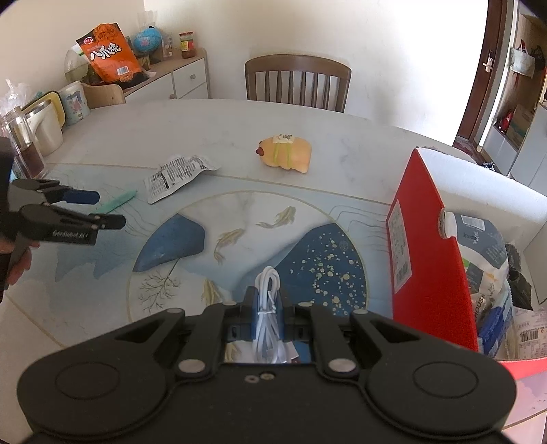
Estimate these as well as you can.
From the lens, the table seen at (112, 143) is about 43.7 centimeters away.
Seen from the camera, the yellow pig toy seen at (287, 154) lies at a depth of 32.6 centimeters.
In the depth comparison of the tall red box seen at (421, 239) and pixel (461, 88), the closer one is the tall red box seen at (421, 239).
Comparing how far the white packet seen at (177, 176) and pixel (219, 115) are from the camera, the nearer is the white packet seen at (177, 176).
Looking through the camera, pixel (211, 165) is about 35.3 centimeters away.
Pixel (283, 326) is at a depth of 9.7 centimeters.
